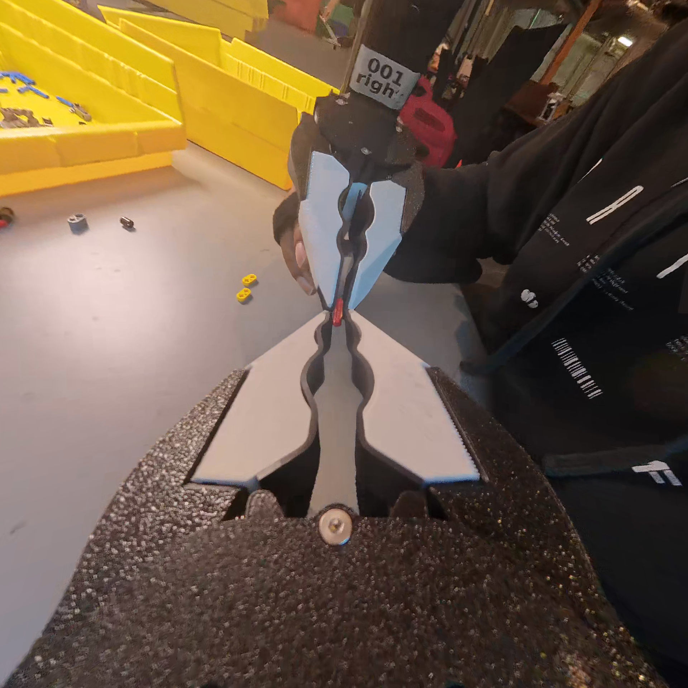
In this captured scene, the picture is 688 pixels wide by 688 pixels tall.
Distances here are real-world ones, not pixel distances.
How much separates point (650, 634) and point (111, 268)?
0.418m

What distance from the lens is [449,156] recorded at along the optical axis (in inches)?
37.81

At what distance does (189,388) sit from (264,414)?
0.141 m

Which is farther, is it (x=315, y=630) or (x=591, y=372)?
(x=591, y=372)

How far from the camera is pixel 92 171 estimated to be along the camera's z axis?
0.966ft

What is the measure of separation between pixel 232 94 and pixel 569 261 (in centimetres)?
41.5

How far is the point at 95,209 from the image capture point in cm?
27.5

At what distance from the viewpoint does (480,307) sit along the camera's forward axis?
37.4 centimetres

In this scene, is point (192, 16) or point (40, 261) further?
point (192, 16)

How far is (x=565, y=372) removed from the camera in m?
0.210

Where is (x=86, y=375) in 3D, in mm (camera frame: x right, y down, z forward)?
(-160, 20, 179)

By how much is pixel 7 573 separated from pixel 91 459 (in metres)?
0.048

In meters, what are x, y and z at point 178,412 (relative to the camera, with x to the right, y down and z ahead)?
(-0.104, 0.043, 0.182)

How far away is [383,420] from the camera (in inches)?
3.09

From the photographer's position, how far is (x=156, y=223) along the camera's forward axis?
29.0 centimetres

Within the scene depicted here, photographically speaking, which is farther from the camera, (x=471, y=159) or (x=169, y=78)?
(x=471, y=159)

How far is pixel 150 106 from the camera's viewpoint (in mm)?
334

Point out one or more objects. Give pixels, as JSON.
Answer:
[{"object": "small red pin", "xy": [337, 312]}]
